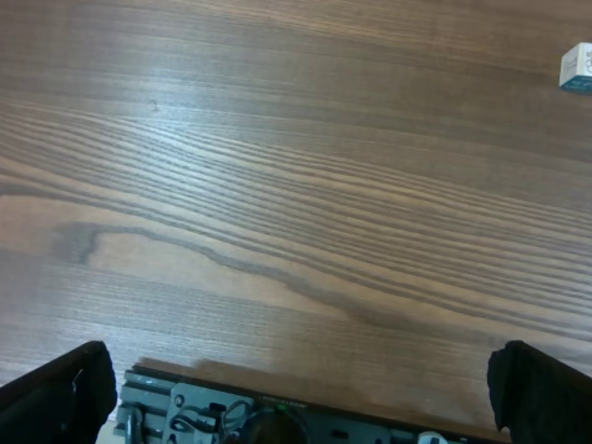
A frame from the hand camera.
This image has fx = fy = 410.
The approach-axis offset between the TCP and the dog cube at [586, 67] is 31.1 cm.
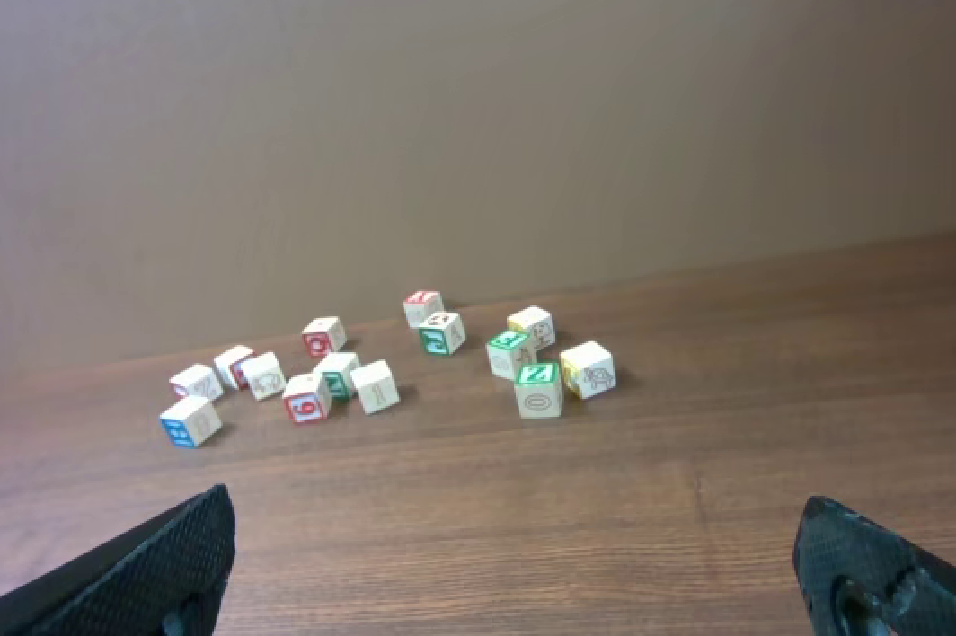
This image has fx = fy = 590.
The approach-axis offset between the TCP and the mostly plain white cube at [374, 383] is 33.7 cm.
